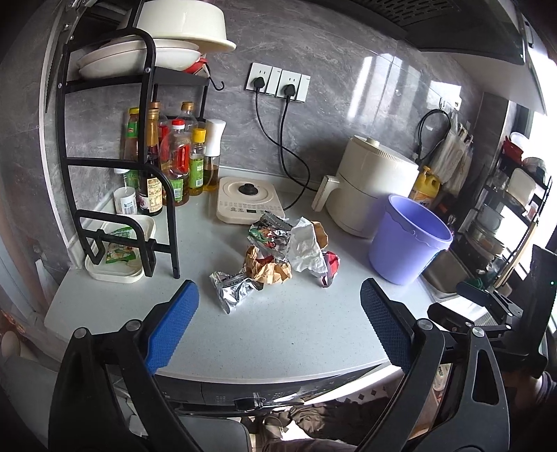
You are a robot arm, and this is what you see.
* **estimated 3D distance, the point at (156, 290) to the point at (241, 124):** 50.2 cm
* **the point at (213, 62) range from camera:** 45.6 cm
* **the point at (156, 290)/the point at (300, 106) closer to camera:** the point at (156, 290)
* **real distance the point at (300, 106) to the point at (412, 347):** 64.8 cm
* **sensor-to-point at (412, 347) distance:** 6.2 cm
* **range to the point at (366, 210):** 53.3 cm
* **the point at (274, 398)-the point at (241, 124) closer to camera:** the point at (274, 398)
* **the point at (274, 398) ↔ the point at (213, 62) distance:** 83.0 cm
